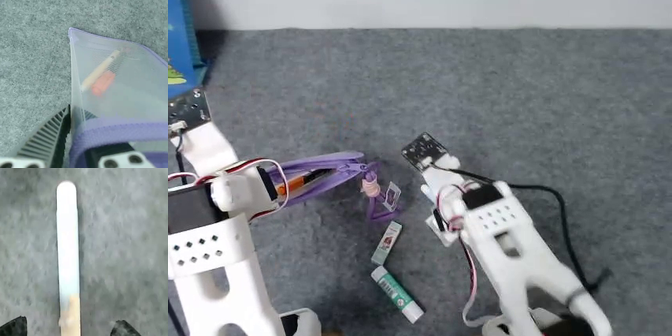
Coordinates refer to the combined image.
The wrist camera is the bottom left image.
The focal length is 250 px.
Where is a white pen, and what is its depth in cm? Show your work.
Location: (67, 262)
Endpoints: (59, 298), (79, 298)
Span in the image = 79 - 59 = 20 px
True span ≈ 1.2 cm
Depth = focal length × true span / span in the image = 250 × 1.2 / 20 = 15.0 cm
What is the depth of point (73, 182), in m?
0.148
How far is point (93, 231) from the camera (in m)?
0.153
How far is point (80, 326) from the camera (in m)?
0.158
